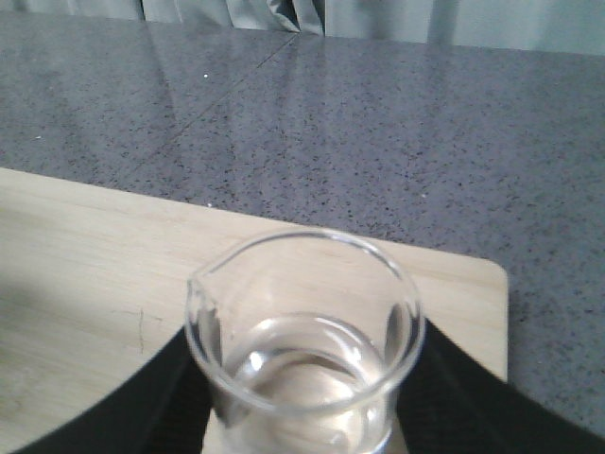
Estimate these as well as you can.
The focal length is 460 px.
What's the camera depth reading for pixel (71,134)? Roughly is fine.
Answer:
Roughly 33 cm from the viewpoint.
What's the spatial distance between pixel (413,21) and pixel (71,134)? Roughly is fine.
Answer:
Looks like 34 cm.
Ranking pixel (413,21) and pixel (111,162) by distance from the camera, which comes out farther?
Answer:
Pixel (413,21), it's more distant.
